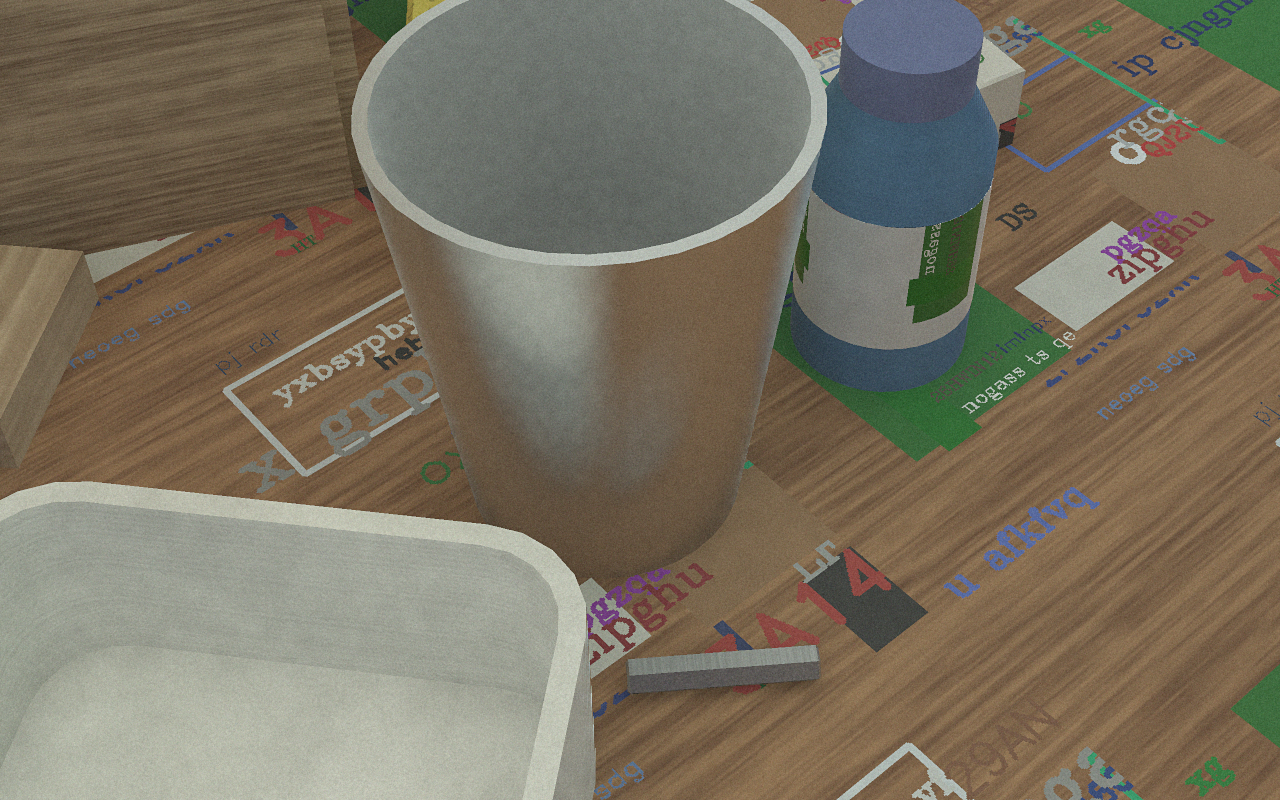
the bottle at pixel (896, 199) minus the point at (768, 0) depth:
-110 mm.
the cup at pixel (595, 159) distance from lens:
393 mm.
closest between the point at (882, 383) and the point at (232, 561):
The point at (232, 561).
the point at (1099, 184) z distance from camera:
481 mm.
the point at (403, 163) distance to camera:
357 mm.
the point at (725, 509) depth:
400 mm.
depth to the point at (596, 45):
374 mm.
